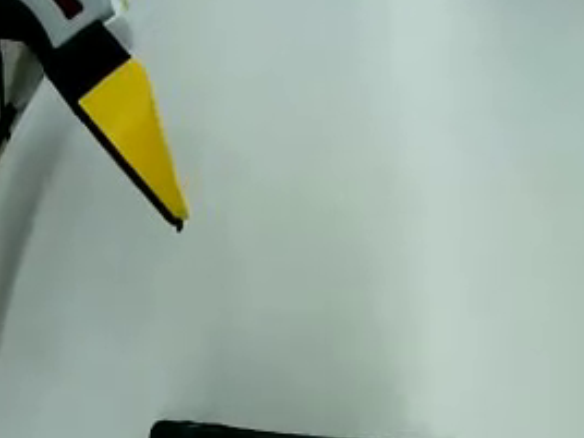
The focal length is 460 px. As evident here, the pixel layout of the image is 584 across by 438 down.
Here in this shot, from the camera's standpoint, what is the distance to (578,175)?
22.5cm

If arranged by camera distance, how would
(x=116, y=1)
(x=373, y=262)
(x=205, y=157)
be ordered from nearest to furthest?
(x=116, y=1) → (x=373, y=262) → (x=205, y=157)

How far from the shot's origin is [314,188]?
0.782 ft

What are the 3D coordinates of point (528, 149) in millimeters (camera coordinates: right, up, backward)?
(130, 45, -237)

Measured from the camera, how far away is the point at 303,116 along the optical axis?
265 millimetres

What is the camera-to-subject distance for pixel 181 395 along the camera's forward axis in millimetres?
194

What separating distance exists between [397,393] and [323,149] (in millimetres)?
134

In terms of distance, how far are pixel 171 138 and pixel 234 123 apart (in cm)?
3.9

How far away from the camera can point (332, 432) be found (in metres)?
0.177

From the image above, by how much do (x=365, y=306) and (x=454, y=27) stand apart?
217 mm

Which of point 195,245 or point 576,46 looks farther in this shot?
point 576,46

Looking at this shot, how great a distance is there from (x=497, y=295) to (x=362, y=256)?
6.6cm

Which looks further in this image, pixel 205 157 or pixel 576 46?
pixel 576 46

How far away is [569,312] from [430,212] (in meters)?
0.085

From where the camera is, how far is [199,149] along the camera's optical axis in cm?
26.3

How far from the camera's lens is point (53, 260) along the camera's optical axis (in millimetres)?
242

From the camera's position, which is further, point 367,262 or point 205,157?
point 205,157

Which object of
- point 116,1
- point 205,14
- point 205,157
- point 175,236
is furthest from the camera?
point 205,14

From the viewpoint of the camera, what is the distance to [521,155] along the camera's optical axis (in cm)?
23.5

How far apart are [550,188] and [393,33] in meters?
0.150

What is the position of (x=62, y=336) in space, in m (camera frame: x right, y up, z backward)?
(-0.123, -0.055, -0.218)

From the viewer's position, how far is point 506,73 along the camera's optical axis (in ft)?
0.883

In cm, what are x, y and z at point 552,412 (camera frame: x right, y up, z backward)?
(11.4, -8.1, -16.6)
